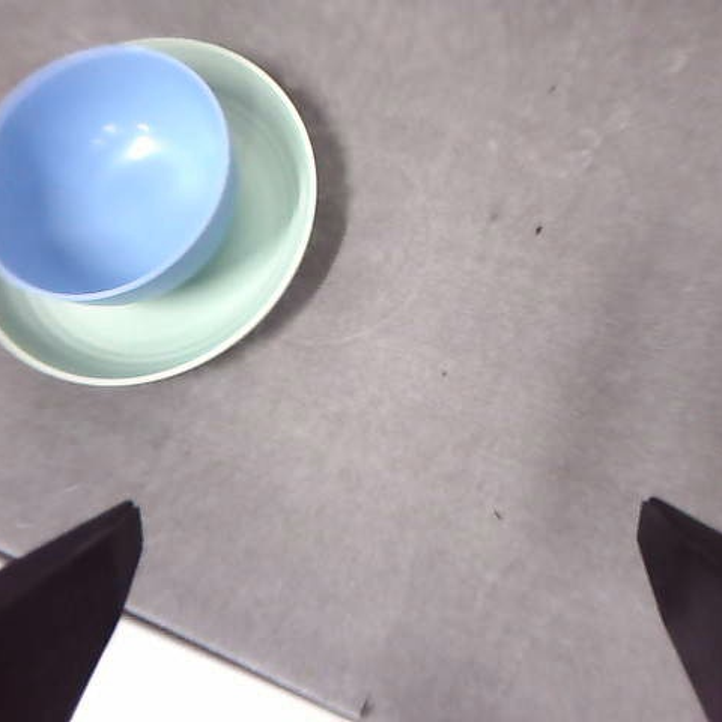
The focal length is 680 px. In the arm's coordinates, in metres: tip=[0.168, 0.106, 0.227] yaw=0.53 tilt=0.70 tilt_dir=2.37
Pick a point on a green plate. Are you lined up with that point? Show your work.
Green plate: at (142, 342)
Where the gripper would land if lowered vertically: (481, 553)
Gap right in the picture ≈ -0.177 m
Gap up in the picture ≈ 0.107 m
Picture right, in the arm's axes = (cos(yaw), sin(yaw)) = (cos(0.53), sin(0.53)) = (0.863, 0.506)
Picture up, in the arm's axes = (-sin(yaw), cos(yaw)) = (-0.506, 0.863)
Move = gap right * picture right + gap up * picture up = -0.177 * (0.863, 0.506) + 0.107 * (-0.506, 0.863) = (-0.207, 0.003) m
Target = tip + move = (0.168, 0.106) + (-0.207, 0.003) = (-0.039, 0.109) m
Length of the move = sqrt((-0.207)^2 + 0.003^2) = 0.207 m
Lined up (within 0.02 m)? 0.207 >= 0.02, so no
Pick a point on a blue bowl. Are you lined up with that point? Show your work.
Blue bowl: at (98, 184)
Where the gripper would land if lowered vertically: (481, 553)
Gap right in the picture ≈ -0.205 m
Gap up in the picture ≈ 0.196 m
Picture right, in the arm's axes = (cos(yaw), sin(yaw)) = (cos(0.53), sin(0.53)) = (0.863, 0.506)
Picture up, in the arm's axes = (-sin(yaw), cos(yaw)) = (-0.506, 0.863)
Move = gap right * picture right + gap up * picture up = -0.205 * (0.863, 0.506) + 0.196 * (-0.506, 0.863) = (-0.276, 0.065) m
Target = tip + move = (0.168, 0.106) + (-0.276, 0.065) = (-0.108, 0.171) m
Length of the move = sqrt((-0.276)^2 + 0.065^2) = 0.284 m
Lined up (within 0.02 m)? 0.284 >= 0.02, so no
